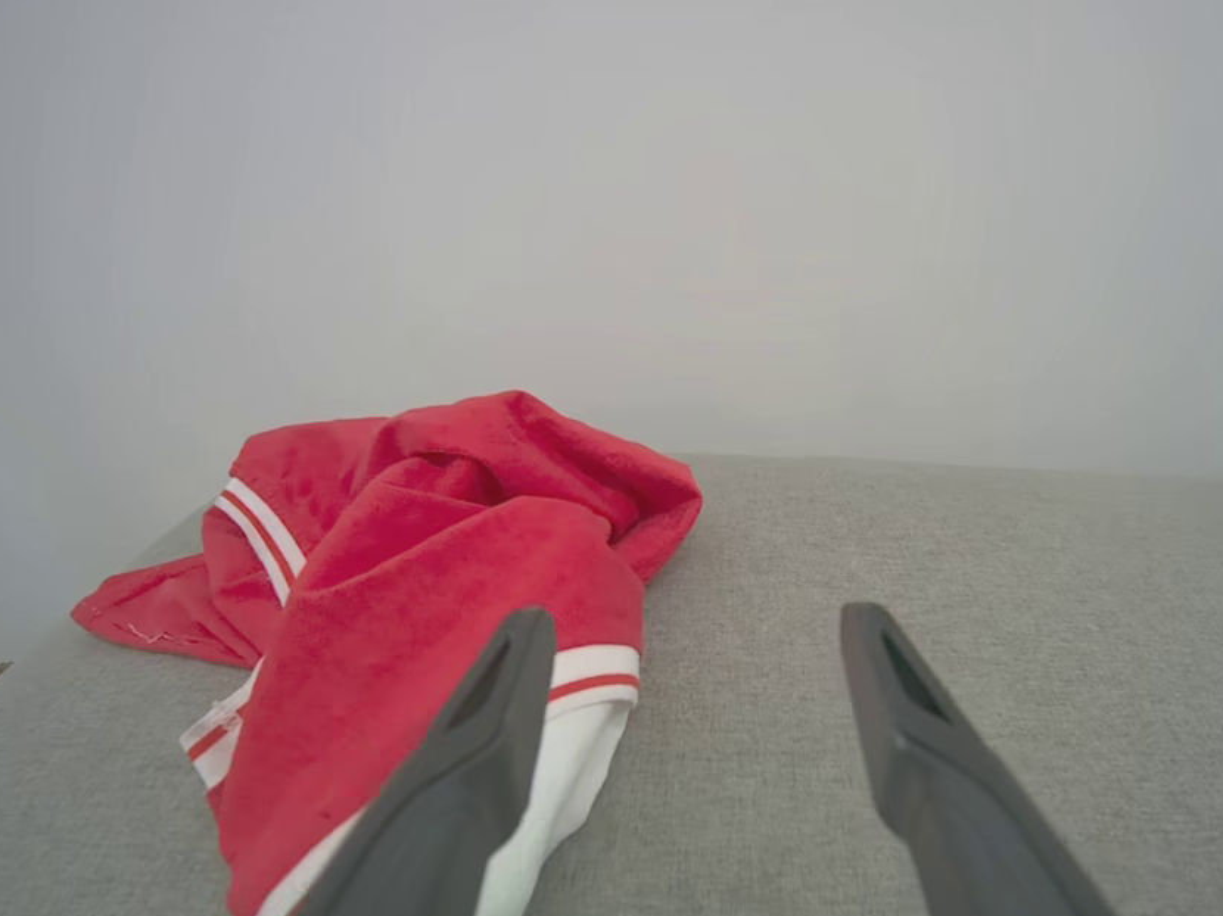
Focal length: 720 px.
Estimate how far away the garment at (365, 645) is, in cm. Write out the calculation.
True size ~ 18.5 cm
Opposite edges: (228, 904), (498, 395)
Size in pixels = sqrt((498 - 228)**2 + (904 - 395)**2) = 576 px
Distance = focal length * true size / size in pixels = 720 * 18.5 / 576 = 23.1 cm
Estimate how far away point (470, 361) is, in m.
0.615
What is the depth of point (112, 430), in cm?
65.5
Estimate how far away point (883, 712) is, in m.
0.085
